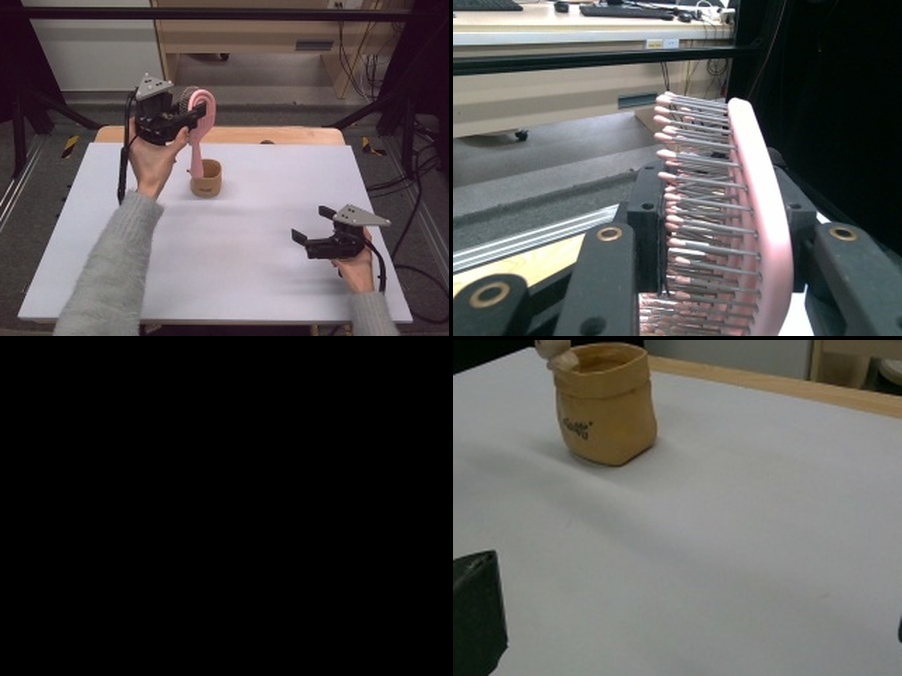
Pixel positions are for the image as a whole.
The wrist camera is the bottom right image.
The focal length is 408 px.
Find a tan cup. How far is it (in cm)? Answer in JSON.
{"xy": [605, 402], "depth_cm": 30.0}
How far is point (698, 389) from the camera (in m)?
0.445
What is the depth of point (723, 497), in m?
0.285
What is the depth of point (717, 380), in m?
0.508
